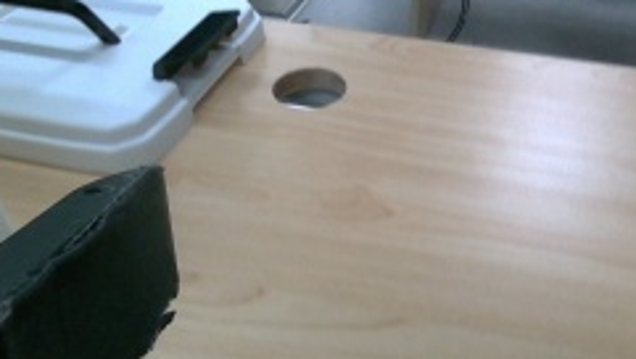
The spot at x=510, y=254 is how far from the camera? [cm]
27
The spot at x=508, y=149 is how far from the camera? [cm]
33
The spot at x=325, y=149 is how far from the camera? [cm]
34
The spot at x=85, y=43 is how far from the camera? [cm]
39
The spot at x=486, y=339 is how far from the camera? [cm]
24
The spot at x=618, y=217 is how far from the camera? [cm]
28
